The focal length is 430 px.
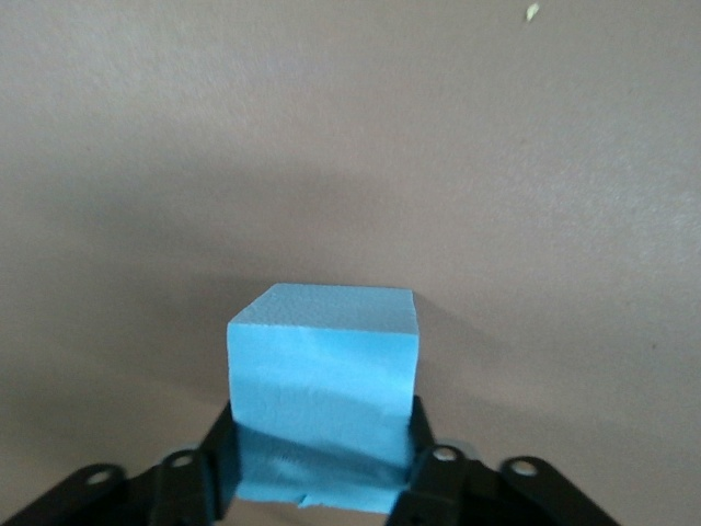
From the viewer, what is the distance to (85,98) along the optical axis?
17.9cm

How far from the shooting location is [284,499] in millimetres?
140

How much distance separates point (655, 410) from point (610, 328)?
1.64 inches

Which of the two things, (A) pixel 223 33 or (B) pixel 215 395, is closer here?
(A) pixel 223 33

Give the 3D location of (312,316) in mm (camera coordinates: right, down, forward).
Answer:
(-13, 17, 141)

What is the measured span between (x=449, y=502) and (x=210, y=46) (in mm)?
180

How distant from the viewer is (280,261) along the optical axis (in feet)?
0.602

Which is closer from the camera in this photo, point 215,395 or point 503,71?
point 503,71

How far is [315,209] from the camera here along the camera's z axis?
0.178 metres

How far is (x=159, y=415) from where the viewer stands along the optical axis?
0.202 m

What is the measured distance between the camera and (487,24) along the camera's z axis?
0.524 feet

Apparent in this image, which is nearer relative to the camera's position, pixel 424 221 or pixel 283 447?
pixel 283 447

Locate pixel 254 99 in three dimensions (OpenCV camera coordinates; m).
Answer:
(-0.040, -0.068, 0.173)

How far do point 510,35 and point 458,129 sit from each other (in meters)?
0.039

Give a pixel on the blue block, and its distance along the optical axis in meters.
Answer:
[323,384], 0.133 meters

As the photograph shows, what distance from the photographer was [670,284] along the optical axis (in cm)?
16.9

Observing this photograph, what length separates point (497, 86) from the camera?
163 mm

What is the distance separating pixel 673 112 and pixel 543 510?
152 mm
